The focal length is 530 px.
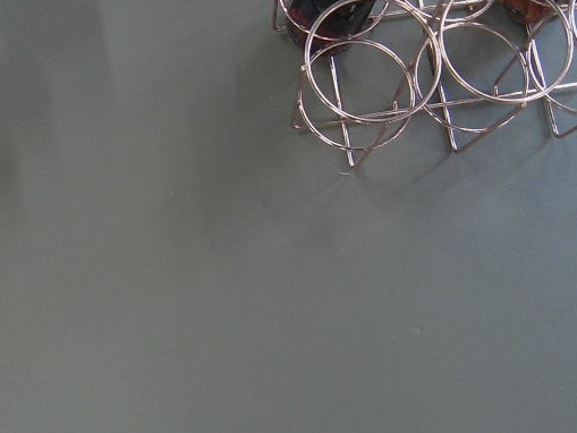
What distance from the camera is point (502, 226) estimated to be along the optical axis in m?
0.449

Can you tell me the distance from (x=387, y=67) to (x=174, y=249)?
0.242m

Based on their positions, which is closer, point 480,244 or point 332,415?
point 332,415

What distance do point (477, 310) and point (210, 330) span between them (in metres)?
0.217

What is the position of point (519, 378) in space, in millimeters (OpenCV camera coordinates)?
(184, 129, 426)

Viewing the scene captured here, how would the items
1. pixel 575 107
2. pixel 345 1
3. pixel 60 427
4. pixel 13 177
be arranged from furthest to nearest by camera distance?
1. pixel 575 107
2. pixel 13 177
3. pixel 60 427
4. pixel 345 1

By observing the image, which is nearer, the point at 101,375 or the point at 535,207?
the point at 101,375

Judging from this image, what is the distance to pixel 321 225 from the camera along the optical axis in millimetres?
440

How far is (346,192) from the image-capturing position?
446 mm

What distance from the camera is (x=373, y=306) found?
0.429 m

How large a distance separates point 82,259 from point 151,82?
162 mm

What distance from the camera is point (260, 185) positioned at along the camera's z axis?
44.3 cm

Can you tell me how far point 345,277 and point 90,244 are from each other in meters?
0.211

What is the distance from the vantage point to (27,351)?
40.5 centimetres

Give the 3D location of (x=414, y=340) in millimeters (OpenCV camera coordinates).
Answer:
(101, 100, 426)

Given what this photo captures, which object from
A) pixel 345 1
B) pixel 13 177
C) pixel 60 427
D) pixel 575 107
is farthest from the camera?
pixel 575 107

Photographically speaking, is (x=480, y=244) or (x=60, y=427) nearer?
(x=60, y=427)

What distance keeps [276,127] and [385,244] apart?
13.5 centimetres

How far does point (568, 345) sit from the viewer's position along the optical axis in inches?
17.07

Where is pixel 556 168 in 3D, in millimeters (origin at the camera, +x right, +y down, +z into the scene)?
(226, -40, 461)

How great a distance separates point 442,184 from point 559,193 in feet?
0.323

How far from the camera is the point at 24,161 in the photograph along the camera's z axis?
0.434 m

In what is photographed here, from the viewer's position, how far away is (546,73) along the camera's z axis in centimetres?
47.7
